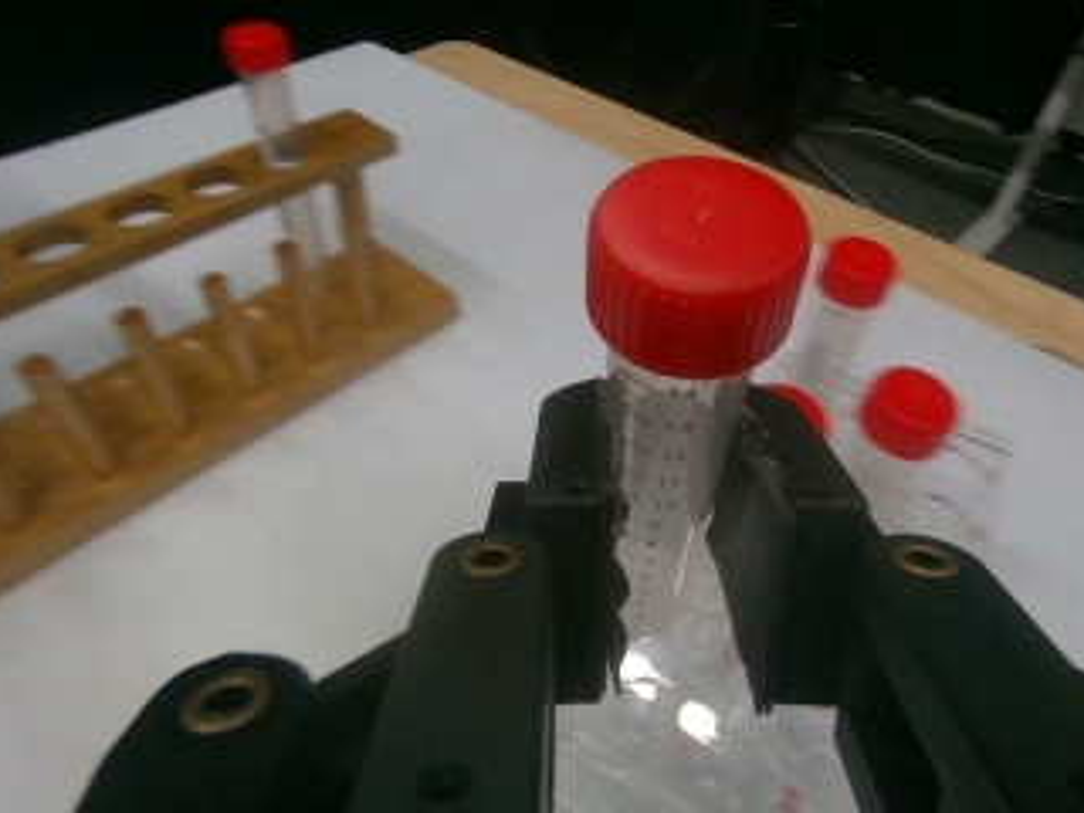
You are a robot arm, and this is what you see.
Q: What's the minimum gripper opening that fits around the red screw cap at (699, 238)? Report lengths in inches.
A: About 0.6 in.
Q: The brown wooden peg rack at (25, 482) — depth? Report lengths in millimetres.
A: About 266 mm.
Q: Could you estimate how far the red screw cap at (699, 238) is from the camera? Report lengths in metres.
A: About 0.054 m.
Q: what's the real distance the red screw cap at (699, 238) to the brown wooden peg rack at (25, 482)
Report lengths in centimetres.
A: About 30.4 cm.
